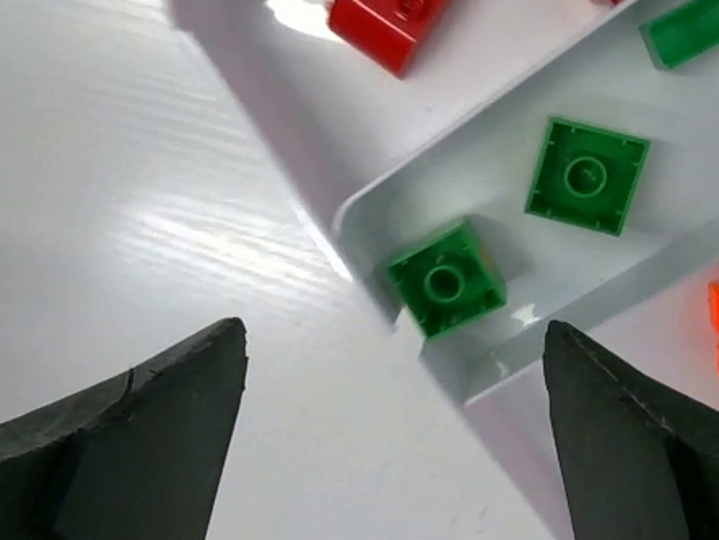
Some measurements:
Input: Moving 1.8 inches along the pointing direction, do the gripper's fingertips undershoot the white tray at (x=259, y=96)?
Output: yes
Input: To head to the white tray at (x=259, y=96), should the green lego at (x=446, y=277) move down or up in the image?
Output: up
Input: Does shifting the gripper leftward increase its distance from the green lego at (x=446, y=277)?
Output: yes
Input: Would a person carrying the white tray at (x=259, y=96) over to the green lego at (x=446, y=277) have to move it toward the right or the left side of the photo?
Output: right
